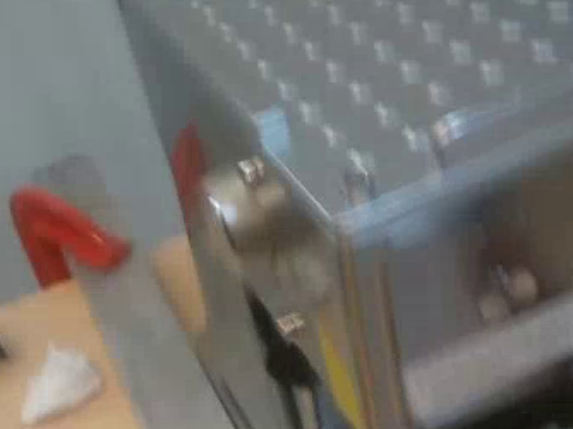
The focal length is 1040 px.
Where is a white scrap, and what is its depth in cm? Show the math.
Location: (67, 378)
Edge pixels: (46, 418), (82, 353)
Size in pixels = sqrt((82 - 46)^2 + (418 - 353)^2) = 74 px
True size: about 5.0 cm
Distance = focal length * true size / size in pixels = 1040 * 5.0 / 74 = 70.3 cm
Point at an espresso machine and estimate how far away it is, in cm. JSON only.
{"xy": [522, 205], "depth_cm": 29.1}
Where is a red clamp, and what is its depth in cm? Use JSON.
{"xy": [48, 223], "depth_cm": 75.1}
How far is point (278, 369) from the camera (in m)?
0.449
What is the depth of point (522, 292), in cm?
31.3
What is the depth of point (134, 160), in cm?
101.4
